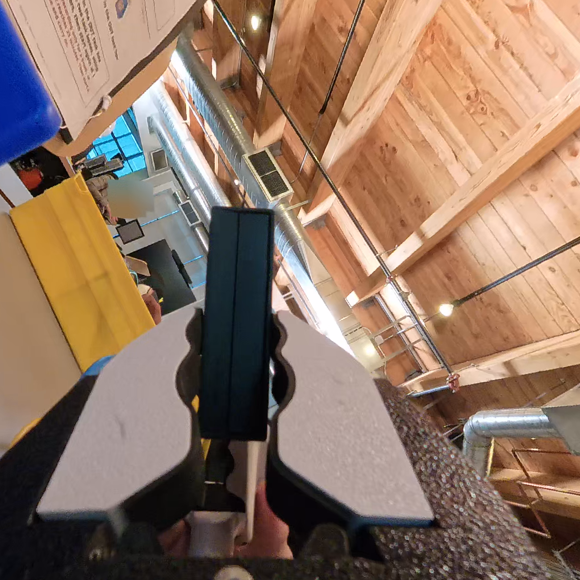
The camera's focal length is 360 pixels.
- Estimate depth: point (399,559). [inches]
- Its depth is about 2.1 inches.
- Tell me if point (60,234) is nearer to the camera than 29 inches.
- Yes
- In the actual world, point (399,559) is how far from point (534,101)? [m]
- Approximately 3.170 metres.
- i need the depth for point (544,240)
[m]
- It's roughly 2.905 metres from the lens.
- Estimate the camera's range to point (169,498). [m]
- Depth: 0.061 metres.
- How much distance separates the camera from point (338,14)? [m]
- Roughly 3.737 metres.
